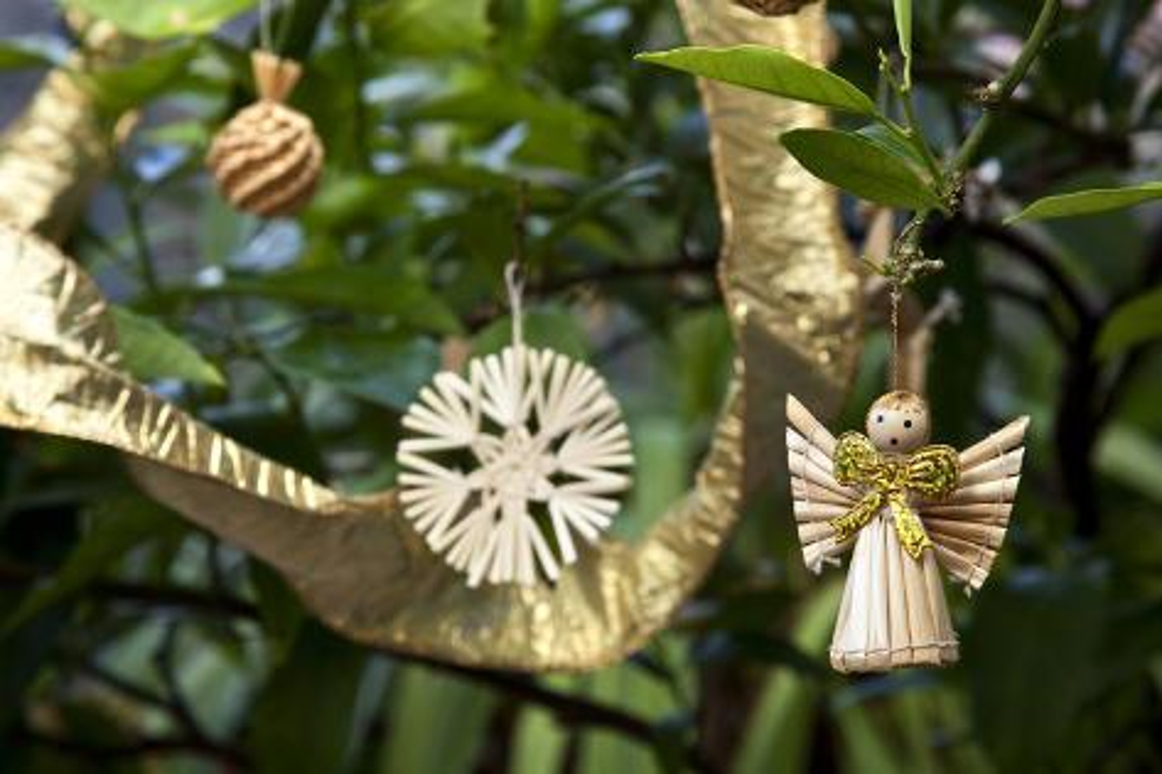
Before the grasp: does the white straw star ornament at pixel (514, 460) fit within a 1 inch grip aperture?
no
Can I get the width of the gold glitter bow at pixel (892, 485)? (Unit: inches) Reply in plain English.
Approximately 1.1 inches.
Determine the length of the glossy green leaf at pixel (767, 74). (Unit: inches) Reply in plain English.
2.1 inches.
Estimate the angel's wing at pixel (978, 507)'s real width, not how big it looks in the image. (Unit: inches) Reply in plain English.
Around 0.8 inches, I'd say.
